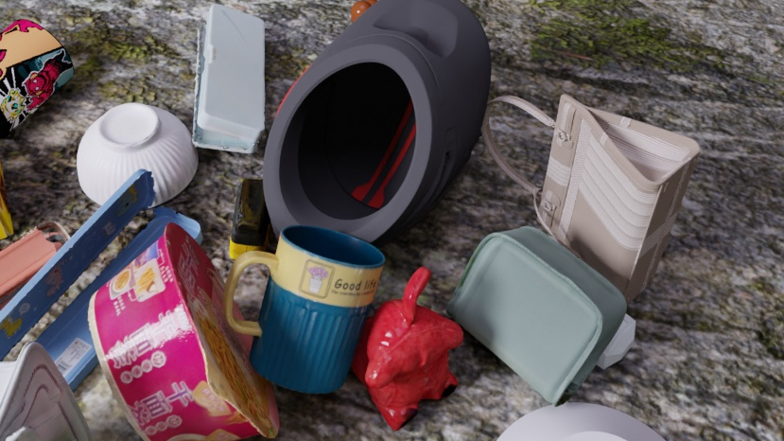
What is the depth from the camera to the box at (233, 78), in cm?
92.7
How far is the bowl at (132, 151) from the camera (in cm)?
85.2
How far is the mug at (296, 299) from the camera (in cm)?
66.6
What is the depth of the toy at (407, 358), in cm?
68.7
